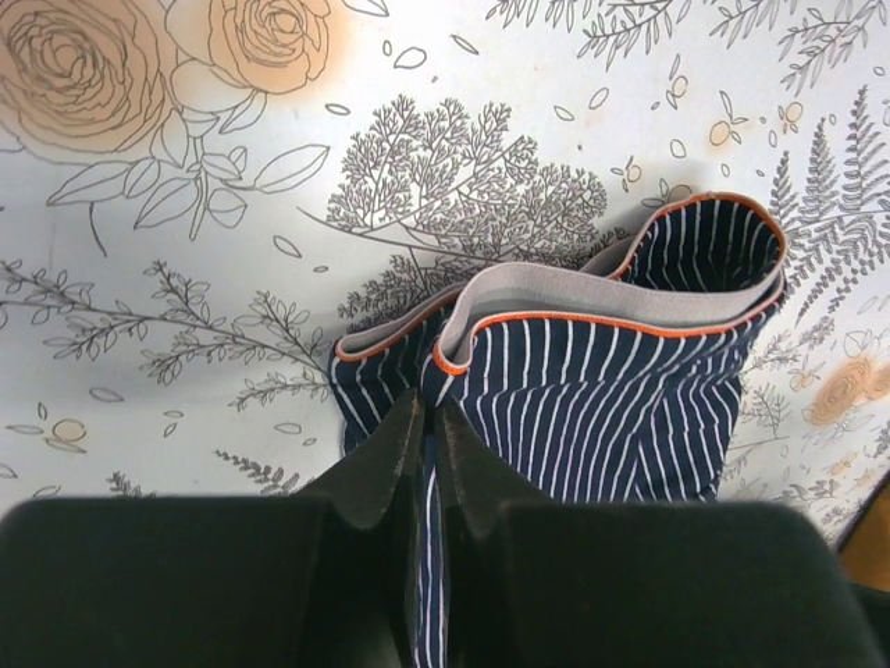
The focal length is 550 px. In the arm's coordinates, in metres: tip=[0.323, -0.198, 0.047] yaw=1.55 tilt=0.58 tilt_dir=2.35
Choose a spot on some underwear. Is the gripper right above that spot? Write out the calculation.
Underwear: at (594, 375)
Where the gripper would land: (429, 405)
Offset right in the image ≈ 0.058 m
Offset up in the image ≈ -0.006 m (measured in the arm's xy plane; from this camera angle, the point appears above the landing spot)
Image right, in the arm's axes = (cos(yaw), sin(yaw)) = (cos(1.55), sin(1.55)) = (0.021, 1.000)
Image up, in the arm's axes = (-sin(yaw), cos(yaw)) = (-1.000, 0.021)
Move = offset right × image right + offset up × image up = 0.058 × (0.021, 1.000) + (-0.006) × (-1.000, 0.021) = (0.007, 0.058) m
New position = tip + move = (0.323, -0.198) + (0.007, 0.058) = (0.330, -0.140) m
Distance to move = √(0.007² + 0.058²) = 0.058 m
Lined up (within 0.02 m)? 0.058 ≥ 0.02, so no
